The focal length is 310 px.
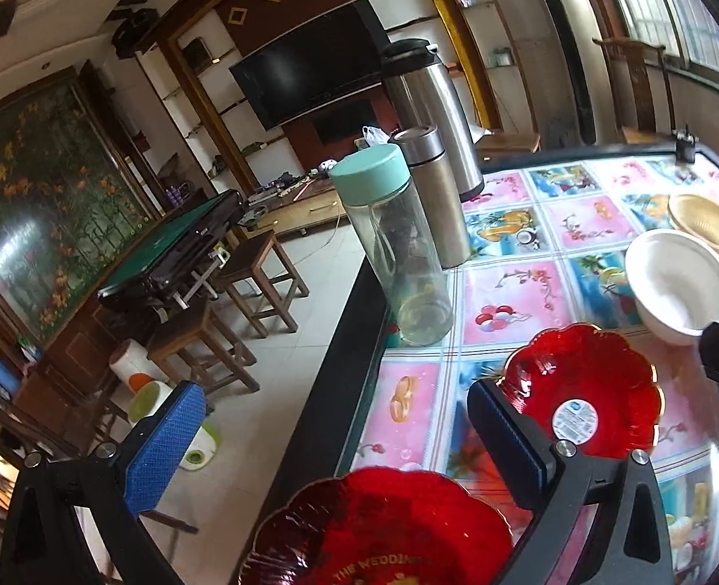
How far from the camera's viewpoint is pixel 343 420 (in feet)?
0.984

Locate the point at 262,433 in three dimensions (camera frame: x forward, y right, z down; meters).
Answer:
(1.205, -0.408, 0.610)

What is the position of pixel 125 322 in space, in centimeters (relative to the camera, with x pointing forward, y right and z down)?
(164.2, -154.8, 20.7)

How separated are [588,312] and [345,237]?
6.648ft

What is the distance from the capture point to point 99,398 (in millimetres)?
1082

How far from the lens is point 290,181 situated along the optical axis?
262.9 cm

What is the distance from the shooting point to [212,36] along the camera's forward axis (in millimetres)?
1769

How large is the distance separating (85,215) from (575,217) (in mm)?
3243

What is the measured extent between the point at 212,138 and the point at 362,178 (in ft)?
9.509

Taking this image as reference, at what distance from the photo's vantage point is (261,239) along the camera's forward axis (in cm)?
162.3

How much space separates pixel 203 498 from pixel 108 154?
311.5 centimetres

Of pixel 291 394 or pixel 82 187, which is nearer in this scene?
pixel 291 394

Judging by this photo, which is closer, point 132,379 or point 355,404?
point 355,404

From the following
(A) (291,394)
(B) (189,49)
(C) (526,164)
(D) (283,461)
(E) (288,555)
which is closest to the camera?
(E) (288,555)

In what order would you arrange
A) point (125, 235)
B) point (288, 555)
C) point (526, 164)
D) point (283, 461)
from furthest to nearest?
point (125, 235) > point (526, 164) > point (283, 461) > point (288, 555)

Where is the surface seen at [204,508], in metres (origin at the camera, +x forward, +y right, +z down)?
(0.970, -0.637, 0.926)

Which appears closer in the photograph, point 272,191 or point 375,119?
point 375,119

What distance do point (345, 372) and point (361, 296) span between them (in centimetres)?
12.9

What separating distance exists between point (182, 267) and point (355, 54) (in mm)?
1824

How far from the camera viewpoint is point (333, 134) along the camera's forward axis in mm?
2338

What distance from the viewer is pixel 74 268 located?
5.992ft

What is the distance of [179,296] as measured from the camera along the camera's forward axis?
5.270 feet

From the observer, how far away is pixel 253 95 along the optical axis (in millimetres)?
2076
